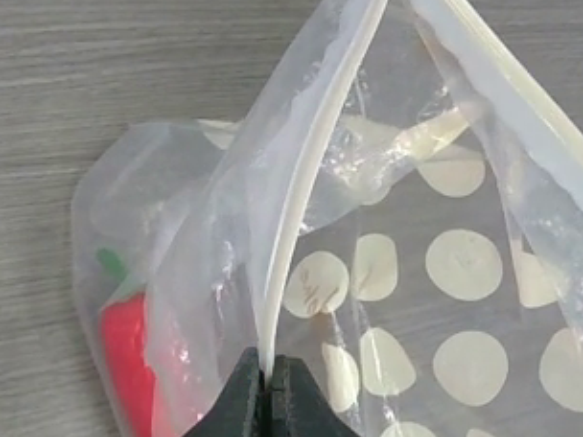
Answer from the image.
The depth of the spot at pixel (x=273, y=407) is 0.114 m.
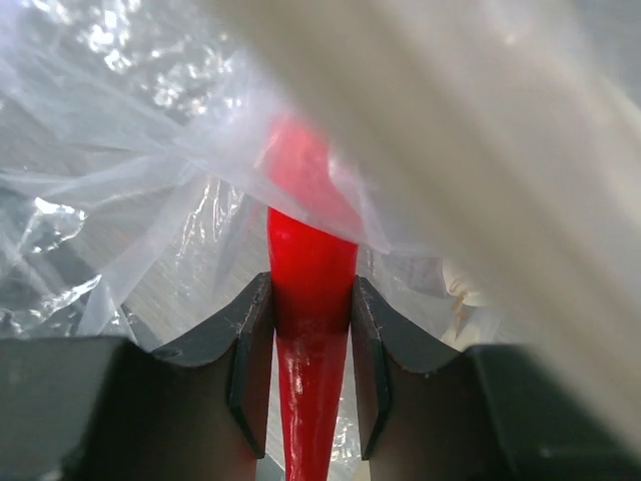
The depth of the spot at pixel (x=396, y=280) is 0.219 m.
